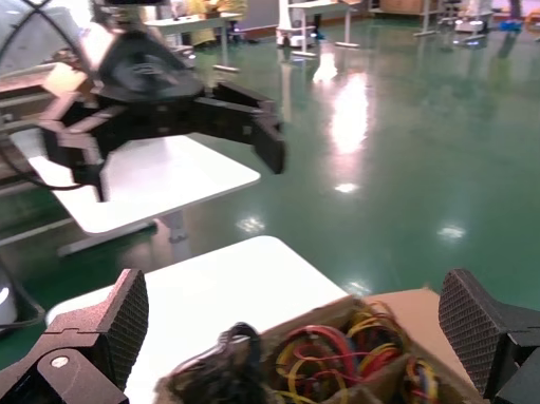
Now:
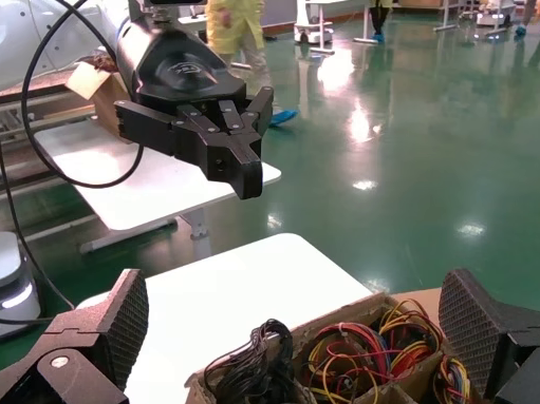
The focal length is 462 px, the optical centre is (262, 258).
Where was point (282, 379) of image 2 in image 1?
[250, 382]
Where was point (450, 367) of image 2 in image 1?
[417, 369]
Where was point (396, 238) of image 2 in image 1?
[376, 241]
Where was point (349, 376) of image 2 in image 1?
[317, 378]
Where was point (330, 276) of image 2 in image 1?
[306, 279]
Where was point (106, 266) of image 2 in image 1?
[83, 269]
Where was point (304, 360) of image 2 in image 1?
[273, 363]
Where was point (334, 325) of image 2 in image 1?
[303, 328]
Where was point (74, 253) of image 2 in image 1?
[52, 256]
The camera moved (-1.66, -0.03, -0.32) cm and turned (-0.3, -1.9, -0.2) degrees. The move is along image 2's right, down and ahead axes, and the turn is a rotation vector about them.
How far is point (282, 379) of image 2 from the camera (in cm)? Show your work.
Same point in image 1: (250, 382)
Lens distortion: small
Without the rotation = (250, 382) rotated by (0.3, 1.9, 0.2) degrees = (265, 379)
Parallax in x = 265 - 282 = -17 px
Pixels from centre = 265 - 262 = 3 px
Depth = (focal length · move right - pixels from centre · move ahead) / parallax = (462 · (-1.66) - 3 · (-0.32)) / (-17) = (-766.92 - (-0.96)) / (-17) = -765.96 / (-17) = 45.1 cm
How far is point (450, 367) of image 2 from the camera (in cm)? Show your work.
Same point in image 1: (417, 369)
Lens distortion: small
Without the rotation = (417, 369) rotated by (0.3, 1.9, 0.2) degrees = (434, 368)
Parallax in x = 434 - 450 = -16 px
Pixels from centre = 434 - 262 = 172 px
Depth = (focal length · move right - pixels from centre · move ahead) / parallax = (462 · (-1.66) - 172 · (-0.32)) / (-16) = (-766.92 - (-55.04)) / (-16) = -711.88 / (-16) = 44.5 cm
